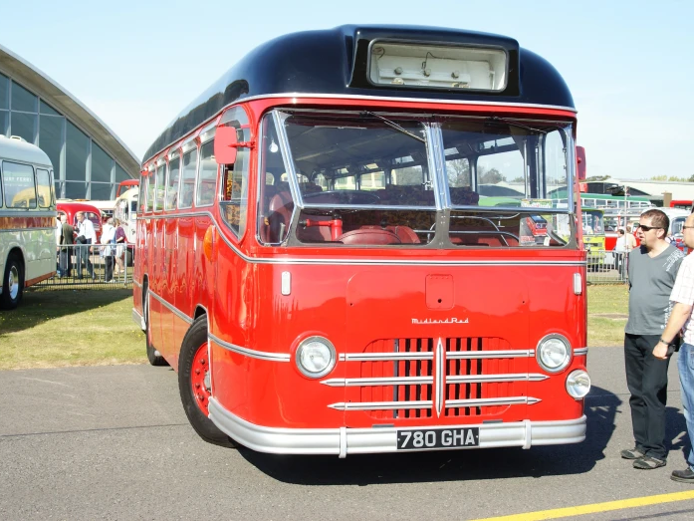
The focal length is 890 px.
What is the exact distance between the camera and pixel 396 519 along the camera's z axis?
5409mm

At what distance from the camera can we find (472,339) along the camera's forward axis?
5.94 metres

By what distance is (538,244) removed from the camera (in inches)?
247

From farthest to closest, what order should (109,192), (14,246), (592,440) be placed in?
(109,192) → (14,246) → (592,440)

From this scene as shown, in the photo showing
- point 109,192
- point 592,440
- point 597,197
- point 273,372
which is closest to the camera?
point 273,372

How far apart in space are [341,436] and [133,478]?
1.64 m

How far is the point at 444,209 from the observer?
6017 mm

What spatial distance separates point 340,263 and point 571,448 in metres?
2.93

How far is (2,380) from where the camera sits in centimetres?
1013

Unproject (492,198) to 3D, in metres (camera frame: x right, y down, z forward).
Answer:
(1.03, -0.44, 6.31)

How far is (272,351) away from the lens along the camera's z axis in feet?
18.7

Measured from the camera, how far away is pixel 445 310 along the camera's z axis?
19.3 feet

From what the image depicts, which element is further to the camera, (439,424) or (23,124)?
(23,124)

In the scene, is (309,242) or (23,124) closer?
(309,242)

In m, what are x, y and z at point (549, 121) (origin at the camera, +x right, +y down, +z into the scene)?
(1.45, -1.00, 6.37)

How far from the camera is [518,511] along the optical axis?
18.2 ft

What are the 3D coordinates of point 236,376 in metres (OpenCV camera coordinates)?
(-0.75, 0.78, 6.01)

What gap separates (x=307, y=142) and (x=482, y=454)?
297 cm

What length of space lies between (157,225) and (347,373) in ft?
17.4

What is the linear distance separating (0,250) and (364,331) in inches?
520

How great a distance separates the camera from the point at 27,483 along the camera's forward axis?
20.1 feet

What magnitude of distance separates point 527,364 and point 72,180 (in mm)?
46967

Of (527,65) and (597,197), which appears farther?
(597,197)
